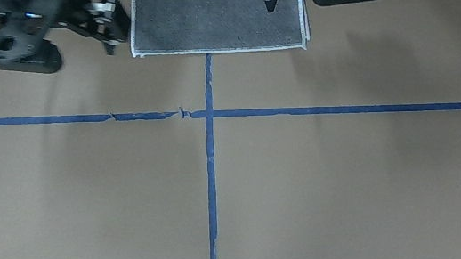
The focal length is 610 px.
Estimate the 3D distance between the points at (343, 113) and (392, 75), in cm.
9.2
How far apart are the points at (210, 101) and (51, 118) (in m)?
0.21
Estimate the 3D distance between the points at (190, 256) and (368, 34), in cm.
39.2
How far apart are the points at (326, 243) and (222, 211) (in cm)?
13.7
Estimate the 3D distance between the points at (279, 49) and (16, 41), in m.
0.40
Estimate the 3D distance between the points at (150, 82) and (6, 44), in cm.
30.4
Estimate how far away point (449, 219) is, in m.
0.79
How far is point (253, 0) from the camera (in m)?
0.89
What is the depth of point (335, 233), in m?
0.78
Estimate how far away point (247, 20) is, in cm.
88.7
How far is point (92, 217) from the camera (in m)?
0.77
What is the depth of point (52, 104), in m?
0.83
